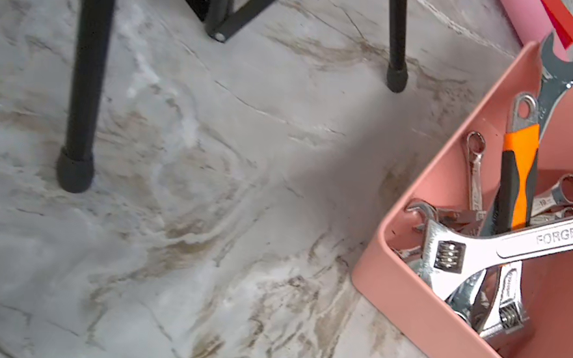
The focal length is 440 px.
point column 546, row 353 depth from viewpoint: 25.8 cm.
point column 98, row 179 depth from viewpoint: 30.6 cm.
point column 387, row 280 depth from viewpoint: 25.7 cm.
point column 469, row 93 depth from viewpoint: 40.8 cm.
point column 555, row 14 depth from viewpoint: 44.0 cm.
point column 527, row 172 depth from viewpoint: 28.8 cm.
